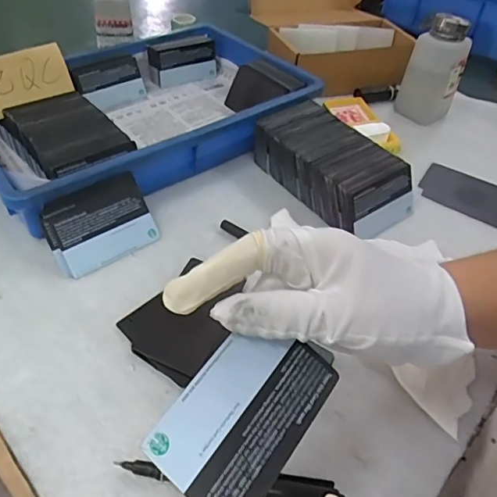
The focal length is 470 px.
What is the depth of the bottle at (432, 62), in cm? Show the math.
Edges: (454, 15), (414, 122)
True size ≈ 14.2 cm
Size in pixels = √((454 - 414)² + (122 - 15)²) = 114 px
Depth = focal length · true size / size in pixels = 470 · 14.2 / 114 = 58.5 cm
